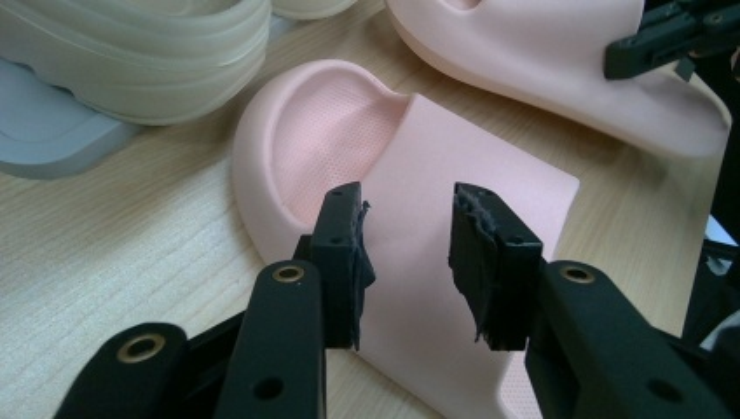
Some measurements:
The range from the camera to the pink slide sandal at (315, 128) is 7 inches.
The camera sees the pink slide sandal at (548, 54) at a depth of 9 inches.
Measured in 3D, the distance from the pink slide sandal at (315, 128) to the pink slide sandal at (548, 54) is 6 inches.
